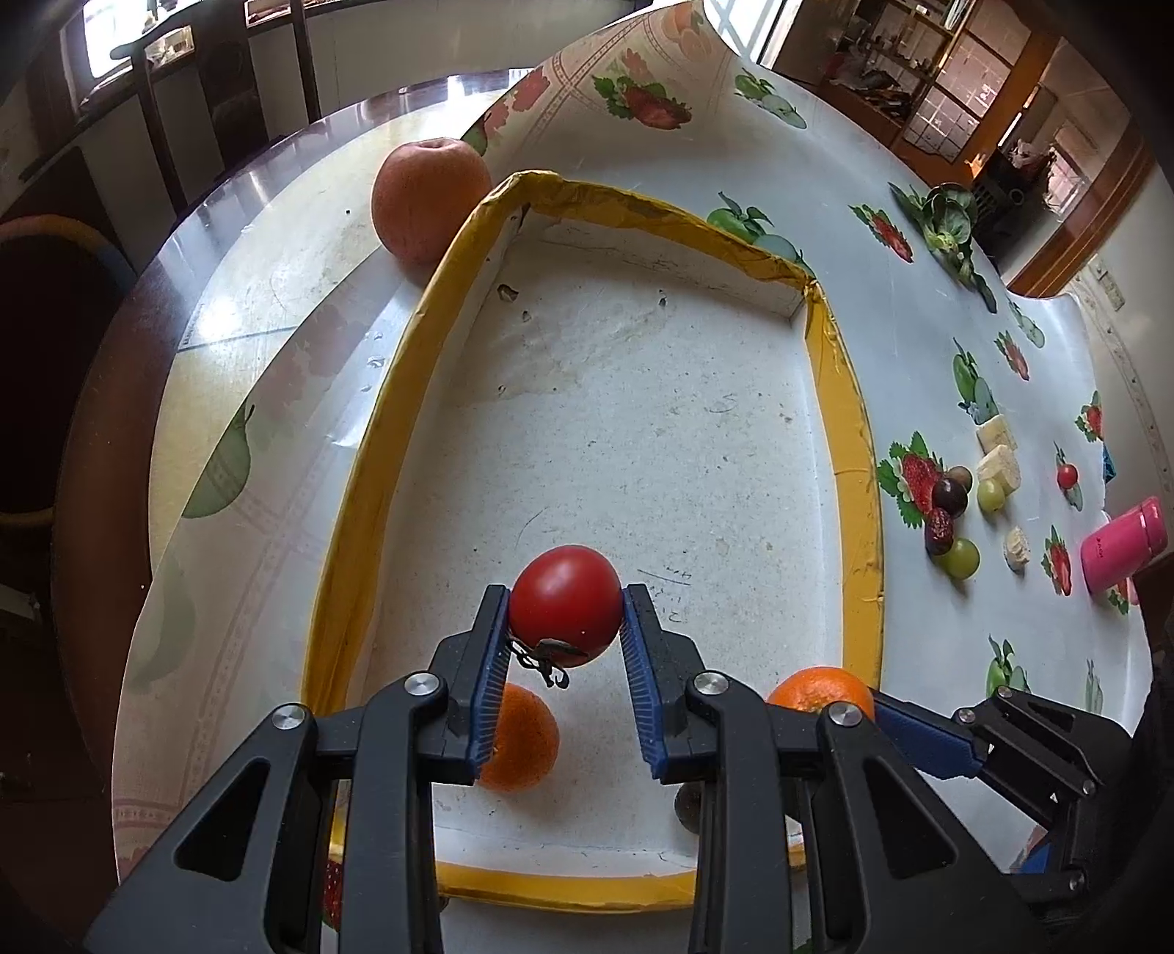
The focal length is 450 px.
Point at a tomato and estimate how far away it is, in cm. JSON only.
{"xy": [566, 605], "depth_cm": 10.5}
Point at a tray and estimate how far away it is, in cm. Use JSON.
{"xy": [852, 439], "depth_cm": 17.9}
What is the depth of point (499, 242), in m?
0.206
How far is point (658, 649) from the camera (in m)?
0.090
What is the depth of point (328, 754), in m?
0.061
